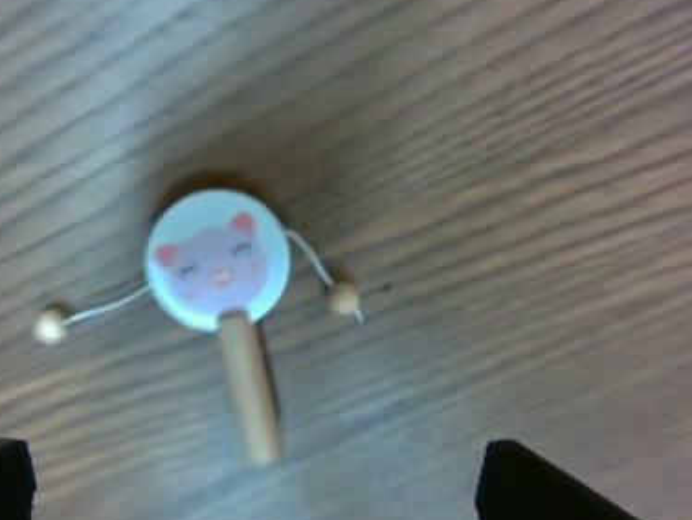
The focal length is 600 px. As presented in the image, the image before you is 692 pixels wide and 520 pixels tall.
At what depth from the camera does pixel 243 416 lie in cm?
21.7

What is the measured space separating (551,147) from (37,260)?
7.43 inches

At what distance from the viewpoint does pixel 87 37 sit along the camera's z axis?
0.598 feet

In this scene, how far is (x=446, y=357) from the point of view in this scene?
0.244 meters

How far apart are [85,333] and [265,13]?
0.131m

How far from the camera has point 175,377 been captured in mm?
224

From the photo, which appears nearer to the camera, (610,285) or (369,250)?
(369,250)

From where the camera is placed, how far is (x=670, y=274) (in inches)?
9.94

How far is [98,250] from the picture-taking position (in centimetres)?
20.3

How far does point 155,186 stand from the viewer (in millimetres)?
201

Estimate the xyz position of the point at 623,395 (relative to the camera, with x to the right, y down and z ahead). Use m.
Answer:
(0.112, 0.056, 0.266)

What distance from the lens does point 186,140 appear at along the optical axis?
7.82 inches

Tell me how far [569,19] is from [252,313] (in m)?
0.147

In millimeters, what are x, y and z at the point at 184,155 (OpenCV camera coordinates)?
(-56, -36, 200)

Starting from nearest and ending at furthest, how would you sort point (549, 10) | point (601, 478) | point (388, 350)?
point (549, 10)
point (388, 350)
point (601, 478)

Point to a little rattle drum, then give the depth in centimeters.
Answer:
(215, 269), 20.4 centimeters

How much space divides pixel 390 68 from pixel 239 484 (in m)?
0.172

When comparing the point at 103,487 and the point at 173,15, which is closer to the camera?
the point at 173,15
